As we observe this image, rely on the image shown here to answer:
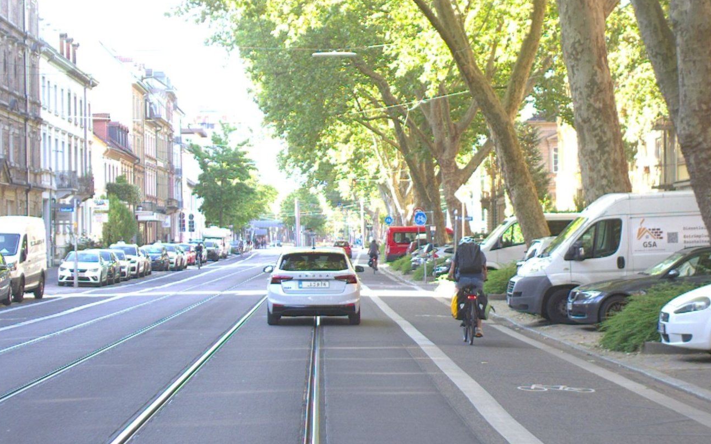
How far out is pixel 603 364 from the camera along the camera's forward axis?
80.9 ft

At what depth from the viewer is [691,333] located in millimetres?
23346

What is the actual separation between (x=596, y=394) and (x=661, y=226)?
52.1 ft

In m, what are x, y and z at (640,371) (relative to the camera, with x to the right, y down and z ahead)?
(3.54, 1.84, 23.47)

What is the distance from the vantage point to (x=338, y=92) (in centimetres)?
7656

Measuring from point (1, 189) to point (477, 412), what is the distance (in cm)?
6464

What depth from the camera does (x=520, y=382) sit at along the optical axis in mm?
20883

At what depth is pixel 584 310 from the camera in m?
32.9

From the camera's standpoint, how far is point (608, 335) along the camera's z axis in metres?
31.5

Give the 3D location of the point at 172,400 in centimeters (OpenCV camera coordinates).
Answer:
(-176, 171, 1819)

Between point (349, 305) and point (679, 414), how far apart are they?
653 inches

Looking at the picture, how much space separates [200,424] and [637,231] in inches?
800

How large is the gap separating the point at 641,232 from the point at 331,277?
5.89 metres

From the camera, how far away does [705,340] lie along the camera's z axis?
23119 mm

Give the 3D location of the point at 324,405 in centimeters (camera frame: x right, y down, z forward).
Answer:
(-29, 171, 1769)

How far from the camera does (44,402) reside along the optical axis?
59.5 ft

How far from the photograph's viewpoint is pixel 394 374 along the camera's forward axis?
21519 millimetres
